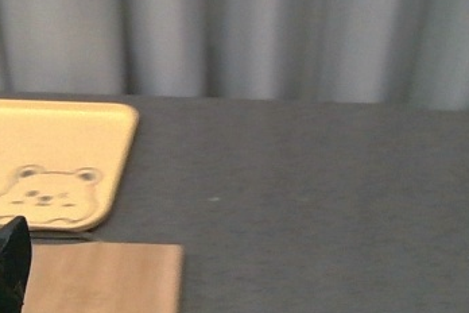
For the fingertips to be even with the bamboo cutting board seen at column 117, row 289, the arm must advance 22.0 centimetres.
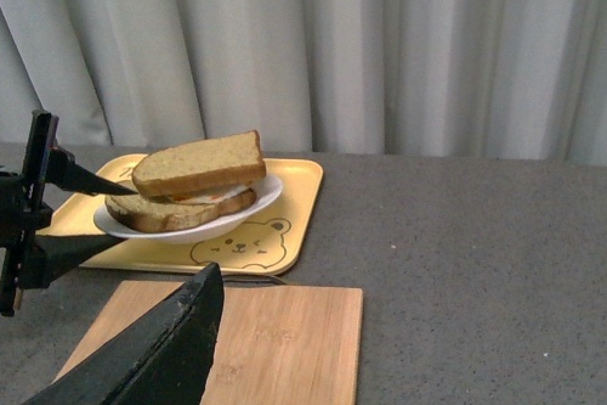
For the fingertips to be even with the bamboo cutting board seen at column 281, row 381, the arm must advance 16.6 centimetres.
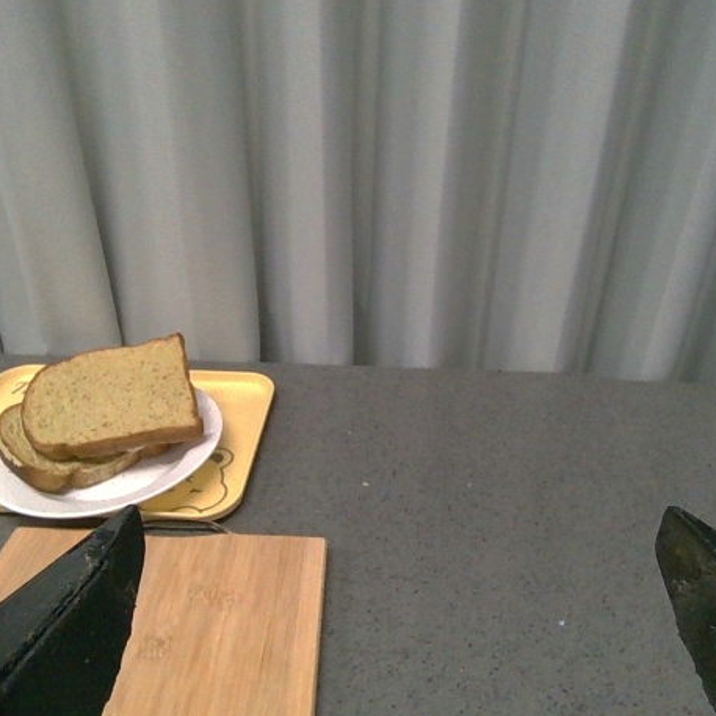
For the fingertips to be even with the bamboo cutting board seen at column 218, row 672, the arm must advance 15.7 centimetres.
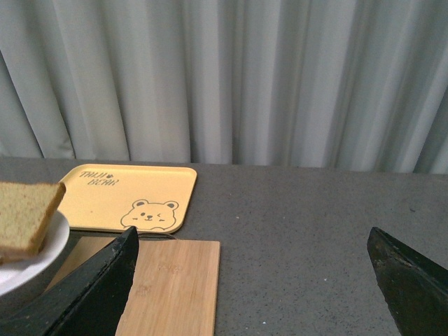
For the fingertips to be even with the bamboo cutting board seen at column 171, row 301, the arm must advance 15.6 centimetres.
